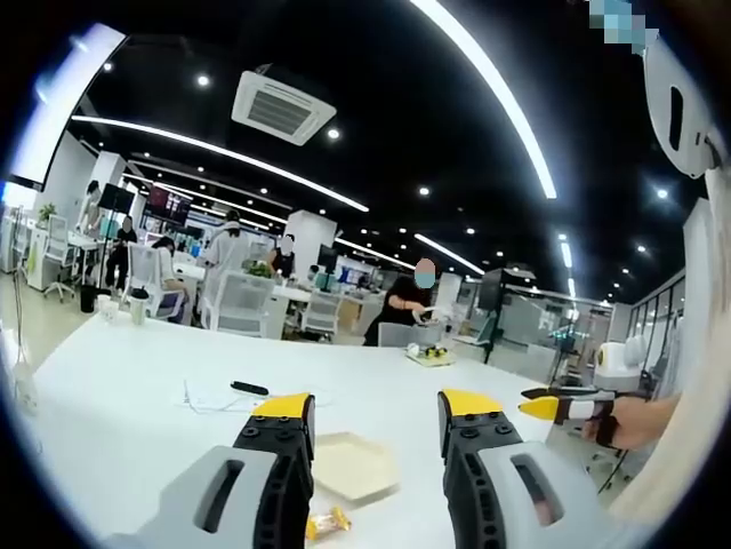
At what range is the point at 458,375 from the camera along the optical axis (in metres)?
1.28

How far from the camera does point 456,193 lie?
3536mm

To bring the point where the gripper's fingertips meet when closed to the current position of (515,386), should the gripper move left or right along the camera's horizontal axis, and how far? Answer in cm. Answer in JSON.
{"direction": "right", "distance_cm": 89.2}

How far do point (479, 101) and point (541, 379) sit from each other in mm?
4556

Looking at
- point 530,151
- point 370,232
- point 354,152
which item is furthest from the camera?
point 370,232

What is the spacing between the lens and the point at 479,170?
9.004ft

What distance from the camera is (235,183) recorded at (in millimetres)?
4646

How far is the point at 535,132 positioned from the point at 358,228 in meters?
4.75

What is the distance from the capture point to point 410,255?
5518 mm

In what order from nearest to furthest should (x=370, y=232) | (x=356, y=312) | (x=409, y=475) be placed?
(x=409, y=475), (x=356, y=312), (x=370, y=232)

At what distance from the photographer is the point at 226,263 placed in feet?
6.90

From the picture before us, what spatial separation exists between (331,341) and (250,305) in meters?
1.94

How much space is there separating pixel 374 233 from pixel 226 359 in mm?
5340

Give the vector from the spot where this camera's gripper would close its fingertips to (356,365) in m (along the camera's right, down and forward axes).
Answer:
(-0.067, 0.363, 0.999)

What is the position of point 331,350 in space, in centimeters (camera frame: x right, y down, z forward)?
(-21.3, 37.9, 125.2)

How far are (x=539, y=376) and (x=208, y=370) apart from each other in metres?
4.96

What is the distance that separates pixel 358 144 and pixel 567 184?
281.1 cm

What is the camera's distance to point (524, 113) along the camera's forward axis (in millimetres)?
1176

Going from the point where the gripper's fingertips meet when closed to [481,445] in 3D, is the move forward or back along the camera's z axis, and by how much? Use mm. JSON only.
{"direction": "back", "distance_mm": 63}

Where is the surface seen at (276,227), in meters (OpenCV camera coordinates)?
(-2.376, -1.331, 5.672)

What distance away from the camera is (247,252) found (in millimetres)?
2268

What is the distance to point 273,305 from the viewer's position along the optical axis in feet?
9.15

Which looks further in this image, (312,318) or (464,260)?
(464,260)

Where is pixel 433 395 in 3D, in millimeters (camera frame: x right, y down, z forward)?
(267, 495, 935)

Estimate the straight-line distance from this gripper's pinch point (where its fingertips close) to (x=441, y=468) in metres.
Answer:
0.55

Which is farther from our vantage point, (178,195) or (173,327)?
(178,195)

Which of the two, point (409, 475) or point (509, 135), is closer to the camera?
point (409, 475)
